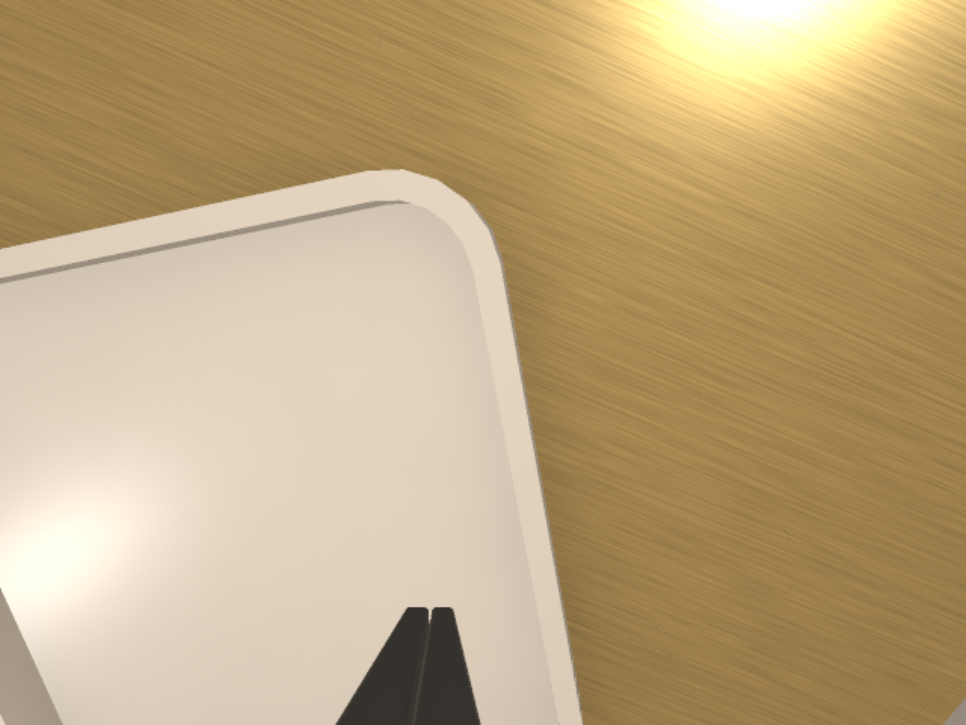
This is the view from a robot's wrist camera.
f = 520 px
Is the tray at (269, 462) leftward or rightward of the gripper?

left

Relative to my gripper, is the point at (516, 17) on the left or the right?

right

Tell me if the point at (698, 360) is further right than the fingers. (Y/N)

Y

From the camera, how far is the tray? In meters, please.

0.158

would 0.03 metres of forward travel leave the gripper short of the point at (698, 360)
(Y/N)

Y

